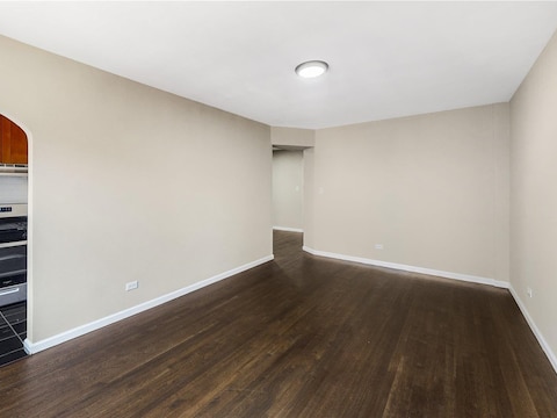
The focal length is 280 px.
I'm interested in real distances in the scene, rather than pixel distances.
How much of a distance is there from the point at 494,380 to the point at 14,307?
4715 millimetres

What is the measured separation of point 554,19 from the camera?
2195 mm

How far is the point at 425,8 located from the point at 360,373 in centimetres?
263

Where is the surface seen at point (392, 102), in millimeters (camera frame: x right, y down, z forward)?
(1549, -1480, 4042)

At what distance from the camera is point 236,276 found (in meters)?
4.39

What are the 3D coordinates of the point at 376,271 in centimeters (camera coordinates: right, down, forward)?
(161, 104, 487)

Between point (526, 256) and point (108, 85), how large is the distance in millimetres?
4778

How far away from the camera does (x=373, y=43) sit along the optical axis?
2.36 meters

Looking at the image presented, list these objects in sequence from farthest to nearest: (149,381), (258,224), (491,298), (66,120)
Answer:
(258,224) > (491,298) > (66,120) > (149,381)

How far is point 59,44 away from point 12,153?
1558mm

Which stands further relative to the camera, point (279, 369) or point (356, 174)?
point (356, 174)

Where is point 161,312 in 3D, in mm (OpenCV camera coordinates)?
(-1353, 1187, 3042)

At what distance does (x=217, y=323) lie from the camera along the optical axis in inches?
113

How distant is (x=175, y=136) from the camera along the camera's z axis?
343cm

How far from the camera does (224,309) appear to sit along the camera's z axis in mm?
3199

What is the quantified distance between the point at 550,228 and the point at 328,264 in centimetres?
310

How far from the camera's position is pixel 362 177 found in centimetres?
532

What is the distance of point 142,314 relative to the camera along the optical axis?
2990 millimetres

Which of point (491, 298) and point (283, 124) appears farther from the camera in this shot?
point (283, 124)

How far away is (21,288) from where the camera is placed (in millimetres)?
3042

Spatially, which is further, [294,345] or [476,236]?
[476,236]

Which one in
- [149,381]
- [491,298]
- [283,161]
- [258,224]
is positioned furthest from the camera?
[283,161]

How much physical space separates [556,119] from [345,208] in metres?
3.33
